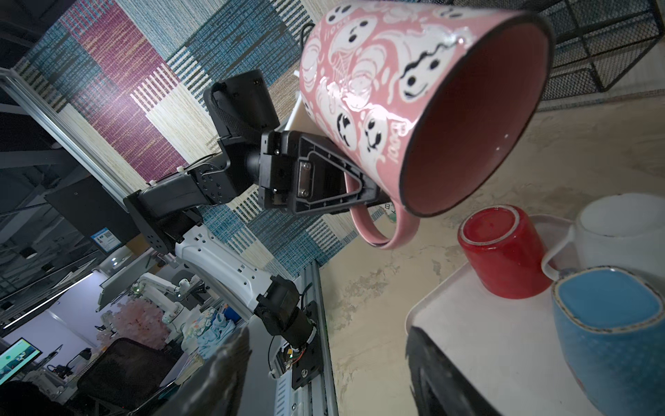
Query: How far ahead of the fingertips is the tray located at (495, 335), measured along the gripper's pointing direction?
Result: 132 millimetres
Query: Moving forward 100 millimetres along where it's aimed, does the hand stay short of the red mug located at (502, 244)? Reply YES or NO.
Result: YES
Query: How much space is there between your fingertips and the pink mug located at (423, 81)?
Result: 101 millimetres
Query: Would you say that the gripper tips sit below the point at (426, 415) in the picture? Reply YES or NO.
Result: NO
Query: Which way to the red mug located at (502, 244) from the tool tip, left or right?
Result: Right
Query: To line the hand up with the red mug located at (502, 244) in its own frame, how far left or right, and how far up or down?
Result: 206 millimetres right, 75 millimetres down
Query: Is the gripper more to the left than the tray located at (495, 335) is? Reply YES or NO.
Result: YES
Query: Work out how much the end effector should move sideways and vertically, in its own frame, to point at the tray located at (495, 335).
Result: 206 millimetres right, 176 millimetres down
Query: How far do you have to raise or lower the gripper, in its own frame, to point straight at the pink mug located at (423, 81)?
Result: 88 millimetres up
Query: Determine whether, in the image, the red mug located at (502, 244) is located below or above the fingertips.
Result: Above
